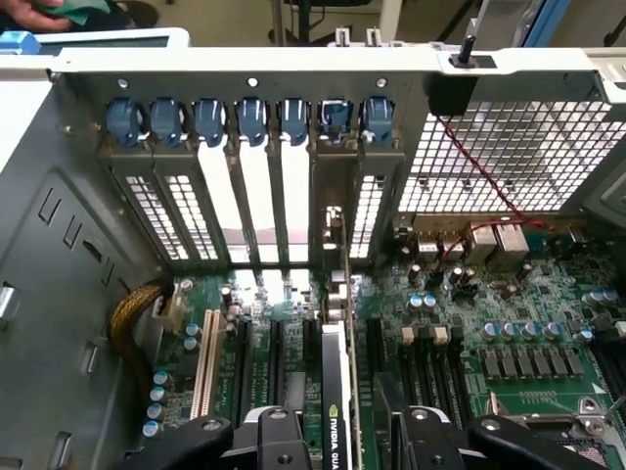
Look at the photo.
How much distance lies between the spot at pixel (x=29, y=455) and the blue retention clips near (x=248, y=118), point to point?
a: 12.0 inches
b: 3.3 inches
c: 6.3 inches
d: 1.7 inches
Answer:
c
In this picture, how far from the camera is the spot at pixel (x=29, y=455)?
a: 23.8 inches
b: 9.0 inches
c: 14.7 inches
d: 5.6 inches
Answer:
d
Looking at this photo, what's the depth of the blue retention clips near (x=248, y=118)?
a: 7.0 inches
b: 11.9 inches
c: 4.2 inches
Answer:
a
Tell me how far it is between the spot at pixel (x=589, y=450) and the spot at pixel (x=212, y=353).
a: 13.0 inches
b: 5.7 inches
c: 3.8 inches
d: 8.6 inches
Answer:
d
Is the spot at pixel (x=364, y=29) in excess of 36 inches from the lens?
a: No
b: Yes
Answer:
b
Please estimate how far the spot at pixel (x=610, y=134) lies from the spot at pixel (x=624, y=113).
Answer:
0.7 inches
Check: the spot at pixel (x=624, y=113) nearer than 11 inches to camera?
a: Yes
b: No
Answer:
a
